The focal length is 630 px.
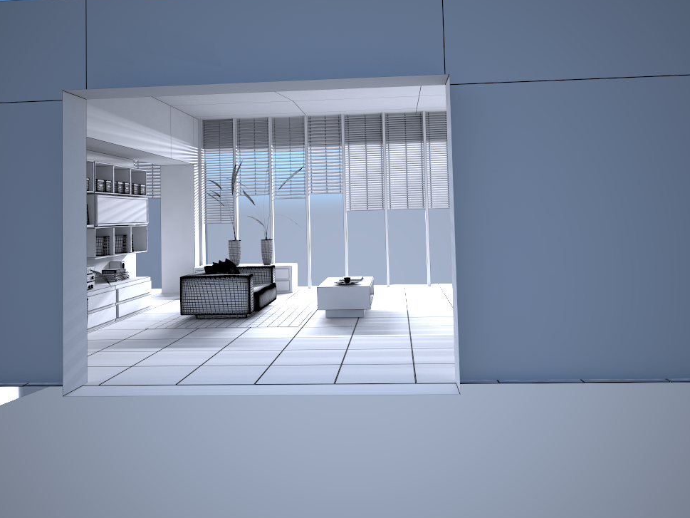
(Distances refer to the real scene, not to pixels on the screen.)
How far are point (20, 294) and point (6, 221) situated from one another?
1.94 feet

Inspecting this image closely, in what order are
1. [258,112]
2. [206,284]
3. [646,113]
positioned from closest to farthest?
[646,113]
[206,284]
[258,112]

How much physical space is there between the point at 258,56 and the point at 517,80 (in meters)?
2.00

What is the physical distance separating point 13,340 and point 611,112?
16.2 ft

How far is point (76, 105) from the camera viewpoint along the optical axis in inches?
187

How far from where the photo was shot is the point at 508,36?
4598mm

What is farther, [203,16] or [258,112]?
[258,112]

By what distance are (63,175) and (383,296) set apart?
5.93m

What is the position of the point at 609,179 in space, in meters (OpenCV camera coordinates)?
(1.97, -0.58, 4.61)

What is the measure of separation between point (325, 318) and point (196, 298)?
1625 mm

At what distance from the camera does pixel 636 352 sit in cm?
469

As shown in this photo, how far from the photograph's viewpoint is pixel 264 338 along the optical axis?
21.9ft

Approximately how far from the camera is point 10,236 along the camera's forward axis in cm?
502

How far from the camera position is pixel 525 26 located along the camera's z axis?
180 inches

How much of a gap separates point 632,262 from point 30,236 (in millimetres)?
4630

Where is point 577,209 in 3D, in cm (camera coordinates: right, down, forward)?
(173, -37, 465)

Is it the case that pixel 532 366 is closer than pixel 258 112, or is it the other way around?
pixel 532 366

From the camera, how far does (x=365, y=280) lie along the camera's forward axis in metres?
8.41

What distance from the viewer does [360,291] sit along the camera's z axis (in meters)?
7.73

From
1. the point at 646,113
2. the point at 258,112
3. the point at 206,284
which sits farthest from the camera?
the point at 258,112

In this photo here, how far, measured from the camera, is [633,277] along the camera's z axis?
4.65 metres

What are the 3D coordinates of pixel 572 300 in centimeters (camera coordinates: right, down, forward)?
(169, 30, 470)
